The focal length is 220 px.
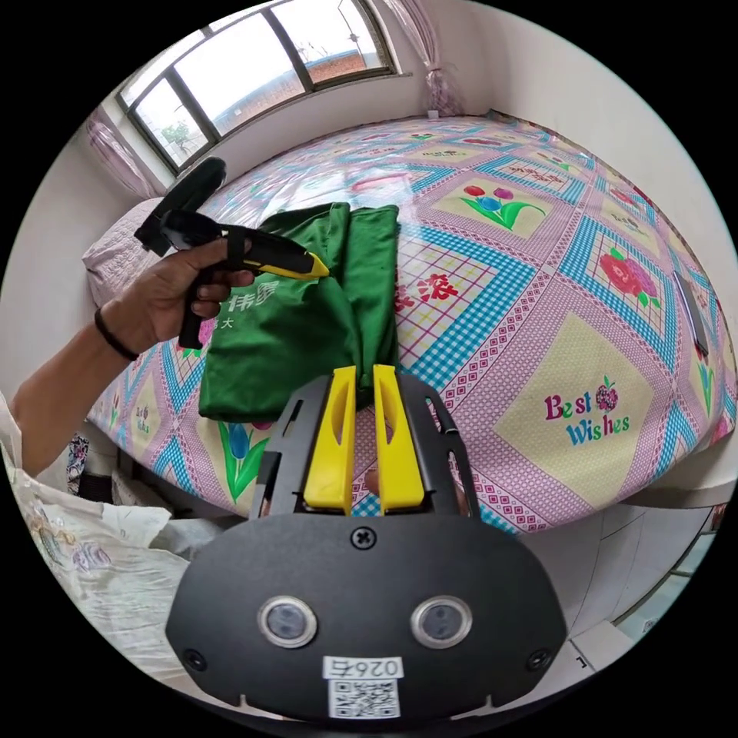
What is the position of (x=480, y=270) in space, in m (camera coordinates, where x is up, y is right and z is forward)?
(0.129, 0.141, 0.236)

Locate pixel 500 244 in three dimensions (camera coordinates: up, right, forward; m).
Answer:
(0.181, 0.185, 0.244)

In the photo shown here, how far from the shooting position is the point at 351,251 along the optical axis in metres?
0.285

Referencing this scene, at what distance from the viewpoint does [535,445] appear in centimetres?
16.3

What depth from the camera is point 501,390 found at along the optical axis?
0.185m

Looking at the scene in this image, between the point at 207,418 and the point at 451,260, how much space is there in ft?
1.379

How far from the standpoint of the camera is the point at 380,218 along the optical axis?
0.300 metres

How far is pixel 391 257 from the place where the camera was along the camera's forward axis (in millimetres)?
265

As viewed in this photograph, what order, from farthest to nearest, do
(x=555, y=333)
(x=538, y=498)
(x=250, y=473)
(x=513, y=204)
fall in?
(x=513, y=204)
(x=250, y=473)
(x=555, y=333)
(x=538, y=498)

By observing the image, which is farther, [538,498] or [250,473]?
[250,473]

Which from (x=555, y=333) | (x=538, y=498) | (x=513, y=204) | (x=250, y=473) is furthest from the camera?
(x=513, y=204)

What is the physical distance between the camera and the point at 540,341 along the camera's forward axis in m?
0.187

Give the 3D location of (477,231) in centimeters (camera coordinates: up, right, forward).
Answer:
(21.3, 16.2, 26.4)

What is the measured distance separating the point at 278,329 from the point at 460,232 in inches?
11.71

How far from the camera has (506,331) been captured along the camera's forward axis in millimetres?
201

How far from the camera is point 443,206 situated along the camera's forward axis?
0.306 metres

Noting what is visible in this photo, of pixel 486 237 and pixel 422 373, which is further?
pixel 486 237

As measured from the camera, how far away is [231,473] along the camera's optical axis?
0.232m

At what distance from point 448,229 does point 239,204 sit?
98.6 cm

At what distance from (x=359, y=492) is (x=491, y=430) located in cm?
13.7

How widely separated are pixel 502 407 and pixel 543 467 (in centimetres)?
7.5

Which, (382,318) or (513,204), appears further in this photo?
(513,204)

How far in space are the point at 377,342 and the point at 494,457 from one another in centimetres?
15.7
